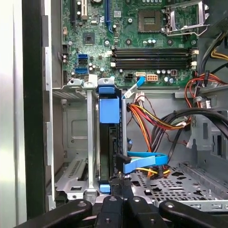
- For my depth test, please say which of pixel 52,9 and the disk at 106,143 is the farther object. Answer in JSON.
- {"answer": "pixel 52,9"}
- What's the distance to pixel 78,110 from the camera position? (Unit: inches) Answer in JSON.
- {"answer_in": 14.2}
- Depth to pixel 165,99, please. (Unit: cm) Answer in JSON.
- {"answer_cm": 36.6}
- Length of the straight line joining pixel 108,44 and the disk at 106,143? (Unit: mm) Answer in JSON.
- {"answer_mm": 212}
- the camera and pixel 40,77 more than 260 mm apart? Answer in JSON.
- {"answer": false}
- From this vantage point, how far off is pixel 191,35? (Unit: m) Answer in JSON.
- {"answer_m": 0.353}
